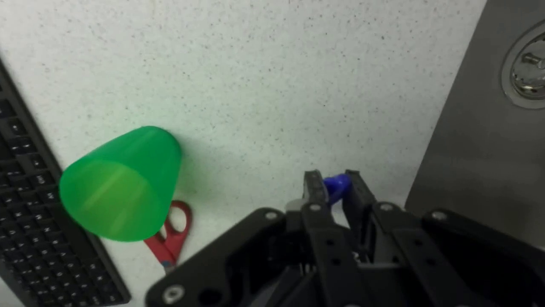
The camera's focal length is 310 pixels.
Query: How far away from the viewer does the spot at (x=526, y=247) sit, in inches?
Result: approx. 4.0 inches
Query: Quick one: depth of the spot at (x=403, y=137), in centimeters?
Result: approx. 28.2 centimeters
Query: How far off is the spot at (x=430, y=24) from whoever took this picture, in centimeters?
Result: approx. 23.4 centimeters
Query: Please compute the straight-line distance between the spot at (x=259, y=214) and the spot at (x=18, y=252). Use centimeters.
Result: approx. 38.9 centimeters
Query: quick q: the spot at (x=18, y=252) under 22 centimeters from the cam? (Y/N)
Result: N
